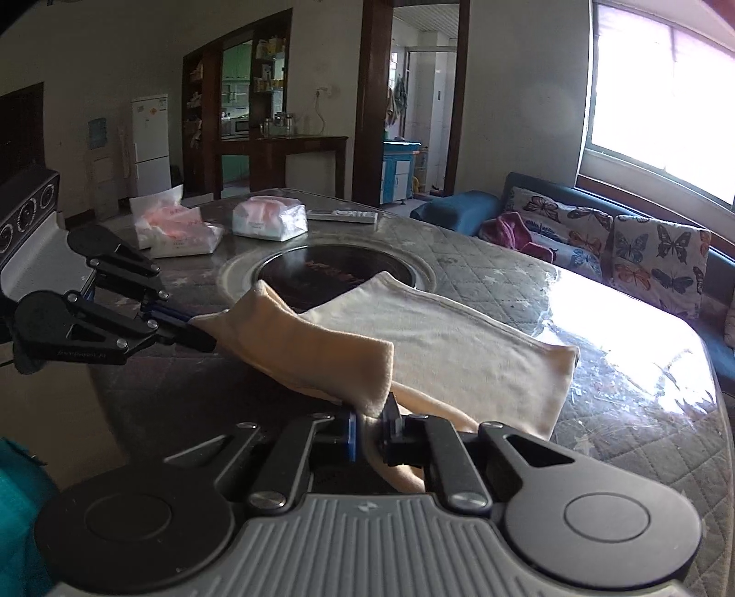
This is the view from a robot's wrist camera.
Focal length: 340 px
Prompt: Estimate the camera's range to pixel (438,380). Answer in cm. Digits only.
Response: 30.9

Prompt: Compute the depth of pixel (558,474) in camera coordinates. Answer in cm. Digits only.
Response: 6.0

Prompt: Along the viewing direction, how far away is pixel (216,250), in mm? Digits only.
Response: 564

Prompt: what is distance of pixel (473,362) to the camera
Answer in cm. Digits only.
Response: 33.2

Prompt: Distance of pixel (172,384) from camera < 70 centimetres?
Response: Yes

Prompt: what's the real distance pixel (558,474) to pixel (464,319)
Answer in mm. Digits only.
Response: 346

